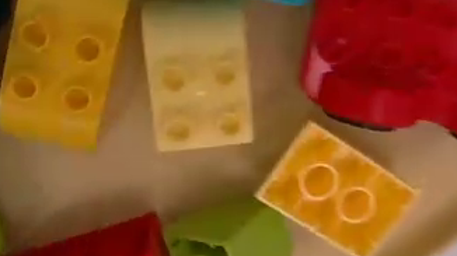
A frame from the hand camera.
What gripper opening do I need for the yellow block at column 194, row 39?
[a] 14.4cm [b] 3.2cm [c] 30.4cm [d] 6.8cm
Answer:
b
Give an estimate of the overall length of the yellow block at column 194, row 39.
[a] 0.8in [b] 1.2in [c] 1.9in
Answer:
c
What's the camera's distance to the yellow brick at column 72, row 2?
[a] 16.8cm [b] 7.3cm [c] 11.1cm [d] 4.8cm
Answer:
a
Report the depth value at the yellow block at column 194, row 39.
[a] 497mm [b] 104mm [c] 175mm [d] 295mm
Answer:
c
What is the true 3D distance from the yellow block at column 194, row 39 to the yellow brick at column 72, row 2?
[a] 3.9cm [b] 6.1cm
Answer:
a
